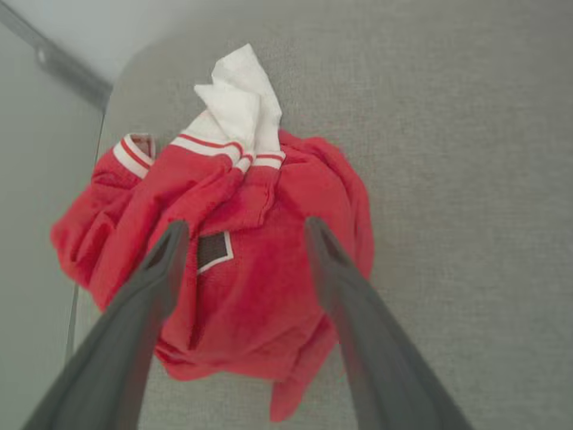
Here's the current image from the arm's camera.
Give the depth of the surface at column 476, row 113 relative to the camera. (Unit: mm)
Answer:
Maybe 225 mm.
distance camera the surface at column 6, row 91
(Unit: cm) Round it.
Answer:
The camera is 38 cm from the surface at column 6, row 91.
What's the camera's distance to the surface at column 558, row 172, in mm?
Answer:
That's 198 mm.
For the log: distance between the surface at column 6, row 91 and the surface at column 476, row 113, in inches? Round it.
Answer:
About 23 in.
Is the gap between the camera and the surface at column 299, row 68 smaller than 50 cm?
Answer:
yes
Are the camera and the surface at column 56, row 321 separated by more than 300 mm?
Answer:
yes
